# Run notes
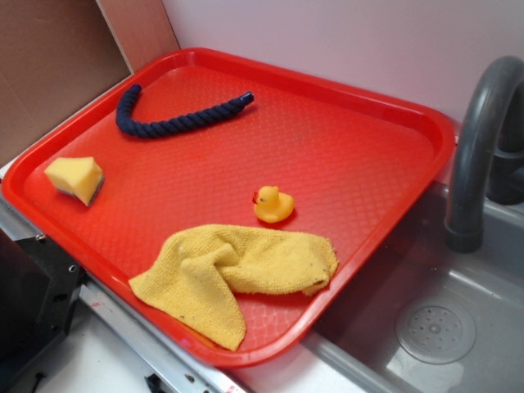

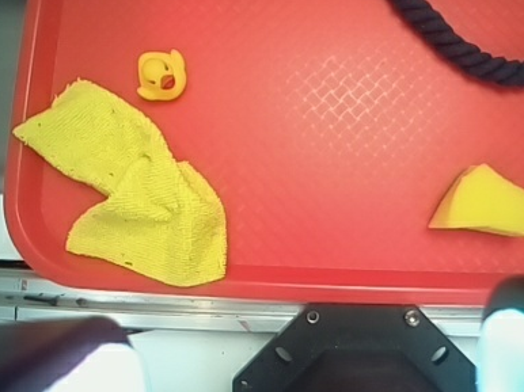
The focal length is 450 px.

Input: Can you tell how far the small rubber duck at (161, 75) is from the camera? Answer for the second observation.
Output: 279 mm
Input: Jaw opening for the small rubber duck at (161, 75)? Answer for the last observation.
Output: 29 mm
